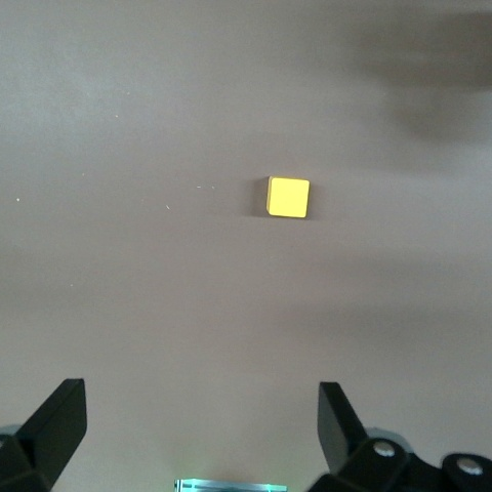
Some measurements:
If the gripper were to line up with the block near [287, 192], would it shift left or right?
Right

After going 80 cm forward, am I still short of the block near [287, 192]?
No

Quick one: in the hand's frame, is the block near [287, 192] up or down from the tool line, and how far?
9.0 cm up

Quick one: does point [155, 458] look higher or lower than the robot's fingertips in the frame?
Lower

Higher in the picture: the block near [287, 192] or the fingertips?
The block near [287, 192]

